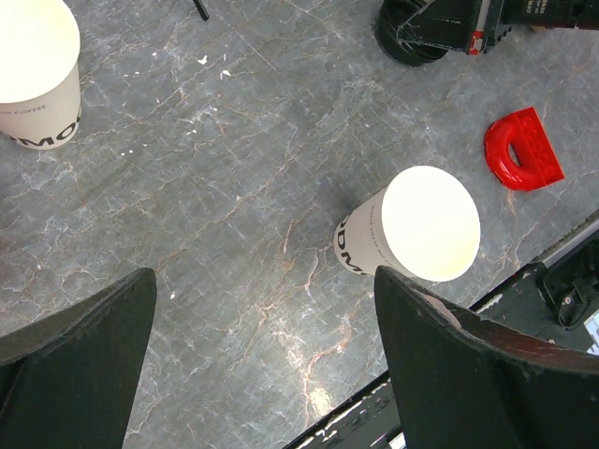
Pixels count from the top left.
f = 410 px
Any idea how far the point at (353, 83) is from the point at (484, 344) (cm)? Answer: 41.1cm.
How much is the distance from the point at (118, 400) to the point at (134, 267) (cm)? Answer: 24.1cm.
Under 22cm from the camera, the point at (118, 400)? Reply YES or NO. Answer: YES.
what depth is the point at (330, 173) at
Answer in cm. Answer: 41.7cm.
